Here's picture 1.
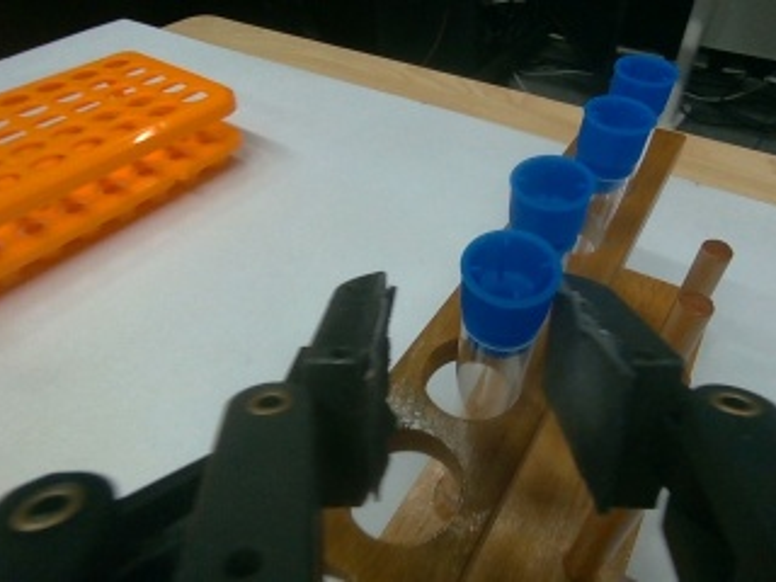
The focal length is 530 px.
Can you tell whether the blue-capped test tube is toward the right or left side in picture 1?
right
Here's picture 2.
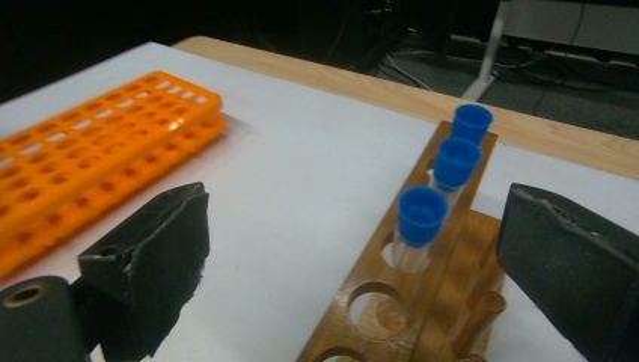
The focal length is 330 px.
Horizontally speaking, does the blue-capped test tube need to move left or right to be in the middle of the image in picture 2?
left
